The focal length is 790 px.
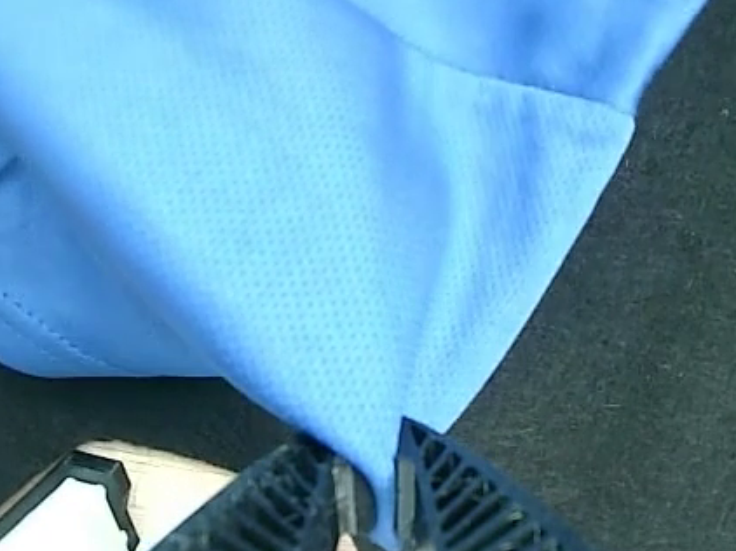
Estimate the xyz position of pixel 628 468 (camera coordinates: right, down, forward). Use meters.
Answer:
(0.070, 0.052, 0.209)

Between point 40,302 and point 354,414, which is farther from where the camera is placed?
point 40,302

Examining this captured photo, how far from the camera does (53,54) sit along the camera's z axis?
13.6 centimetres

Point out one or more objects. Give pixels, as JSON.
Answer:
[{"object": "blue shirt", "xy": [293, 199]}]

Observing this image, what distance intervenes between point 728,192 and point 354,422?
0.12 m

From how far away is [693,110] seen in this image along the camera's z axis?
0.18 metres

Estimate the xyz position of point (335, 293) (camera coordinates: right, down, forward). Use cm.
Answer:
(-0.5, 0.3, 13.0)

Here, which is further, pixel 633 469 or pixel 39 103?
pixel 633 469

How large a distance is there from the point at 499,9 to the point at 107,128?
0.281 ft

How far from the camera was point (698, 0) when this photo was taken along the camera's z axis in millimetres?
175

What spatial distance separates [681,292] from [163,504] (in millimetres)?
146

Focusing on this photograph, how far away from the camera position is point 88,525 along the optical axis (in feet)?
0.65

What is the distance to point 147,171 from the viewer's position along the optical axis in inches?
5.19

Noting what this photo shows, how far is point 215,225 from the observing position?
13.1cm

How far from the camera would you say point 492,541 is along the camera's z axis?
3.83 inches

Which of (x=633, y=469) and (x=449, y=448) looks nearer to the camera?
(x=449, y=448)

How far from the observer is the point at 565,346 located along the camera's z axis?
7.86 inches

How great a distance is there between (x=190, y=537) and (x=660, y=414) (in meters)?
0.14
